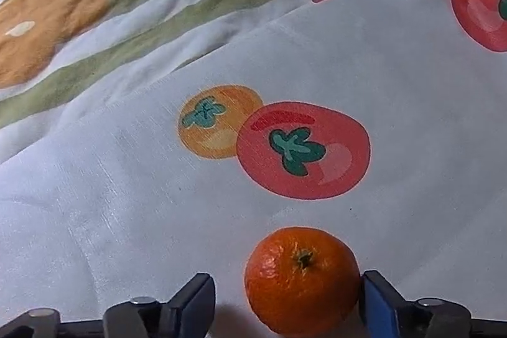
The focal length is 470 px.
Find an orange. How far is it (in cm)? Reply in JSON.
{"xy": [300, 276], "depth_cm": 13.9}
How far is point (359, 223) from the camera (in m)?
0.185
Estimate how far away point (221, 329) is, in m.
0.158
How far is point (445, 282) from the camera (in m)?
0.167
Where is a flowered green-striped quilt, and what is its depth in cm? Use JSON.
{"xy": [89, 4], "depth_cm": 63.5}
